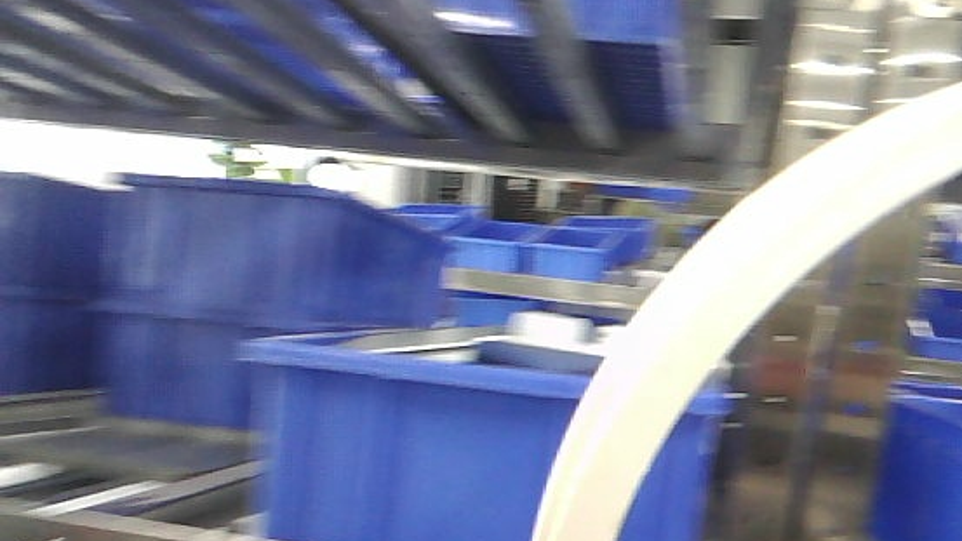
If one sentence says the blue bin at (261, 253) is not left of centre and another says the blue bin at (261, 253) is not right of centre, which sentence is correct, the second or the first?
The second.

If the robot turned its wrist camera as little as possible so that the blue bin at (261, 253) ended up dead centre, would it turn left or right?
Left.

